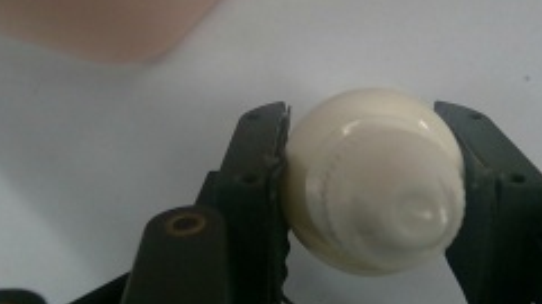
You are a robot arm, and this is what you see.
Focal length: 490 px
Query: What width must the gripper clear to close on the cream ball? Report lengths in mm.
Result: 29 mm
